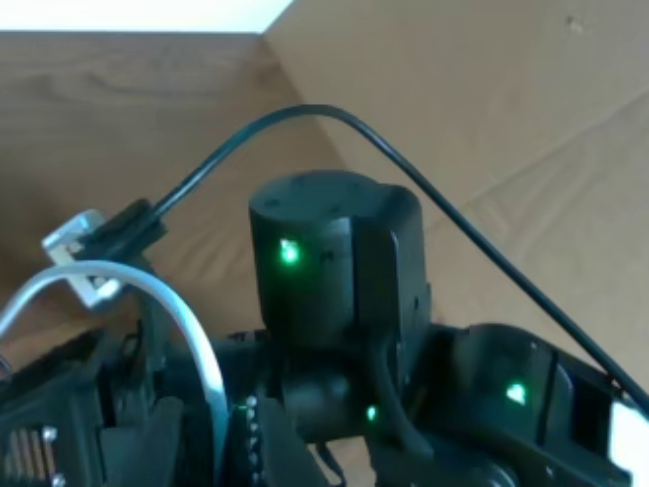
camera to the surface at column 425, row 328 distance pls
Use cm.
From the viewpoint of this photo, the surface at column 425, row 328 is 29.7 cm away.
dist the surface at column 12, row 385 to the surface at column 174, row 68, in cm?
The actual distance between the surface at column 12, row 385 and the surface at column 174, row 68 is close to 62.1 cm.
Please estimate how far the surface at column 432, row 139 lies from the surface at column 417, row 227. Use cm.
The distance separating the surface at column 432, row 139 and the surface at column 417, row 227 is roughly 68.7 cm.
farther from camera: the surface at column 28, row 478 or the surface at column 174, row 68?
Out of the surface at column 28, row 478 and the surface at column 174, row 68, the one further from the camera is the surface at column 174, row 68.
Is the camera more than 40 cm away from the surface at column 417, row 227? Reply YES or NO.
NO
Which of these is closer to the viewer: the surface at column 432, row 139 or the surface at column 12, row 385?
Depth-wise, of the surface at column 432, row 139 and the surface at column 12, row 385, the nearer is the surface at column 12, row 385.
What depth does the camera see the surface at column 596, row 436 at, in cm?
Judging by eye, the surface at column 596, row 436 is 27.2 cm from the camera.
